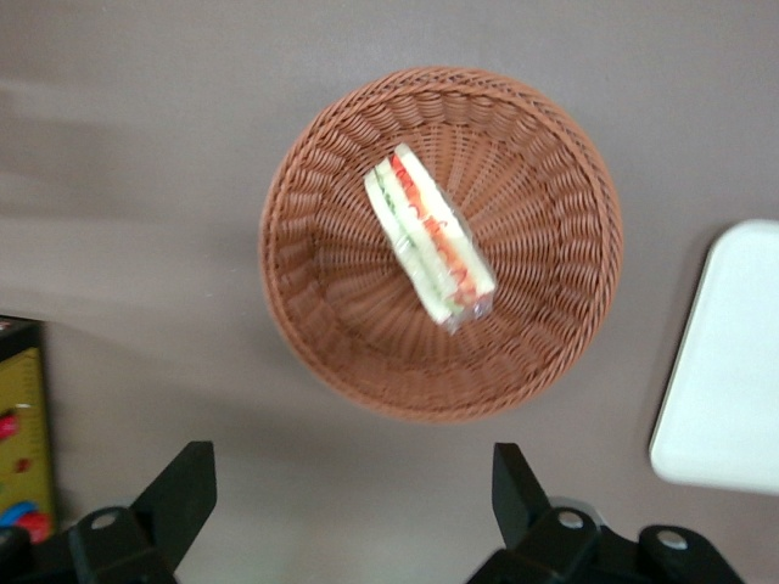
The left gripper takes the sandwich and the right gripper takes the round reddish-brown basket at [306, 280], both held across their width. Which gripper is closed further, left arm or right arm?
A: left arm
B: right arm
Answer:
A
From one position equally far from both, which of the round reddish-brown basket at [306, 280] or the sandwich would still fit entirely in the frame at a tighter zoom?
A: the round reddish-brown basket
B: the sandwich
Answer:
B
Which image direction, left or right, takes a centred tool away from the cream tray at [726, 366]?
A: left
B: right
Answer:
A
